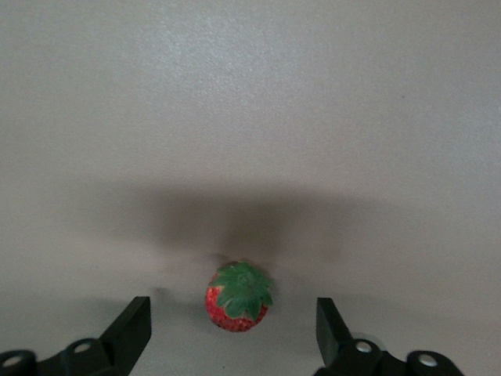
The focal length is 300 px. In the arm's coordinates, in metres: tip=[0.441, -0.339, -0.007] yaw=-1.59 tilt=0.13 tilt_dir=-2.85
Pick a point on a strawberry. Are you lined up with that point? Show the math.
Strawberry: pixel (239, 301)
Going straight down, the gripper lands at: (233, 306)
Gap right in the picture ≈ 0.004 m
Gap up in the picture ≈ 0.017 m
Picture right, in the arm's axes = (cos(yaw), sin(yaw)) = (cos(-1.59), sin(-1.59)) = (-0.019, -1.000)
Picture up, in the arm's axes = (-sin(yaw), cos(yaw)) = (1.000, -0.019)
Move = gap right × picture right + gap up × picture up = 0.004 × (-0.019, -1.000) + 0.017 × (1.000, -0.019) = (0.017, -0.004) m
New position = tip + move = (0.441, -0.339) + (0.017, -0.004) = (0.458, -0.343) m
Distance to move = √(0.017² + (-0.004)²) = 0.017 m
Lined up (within 0.02 m)? 0.017 < 0.02, so yes
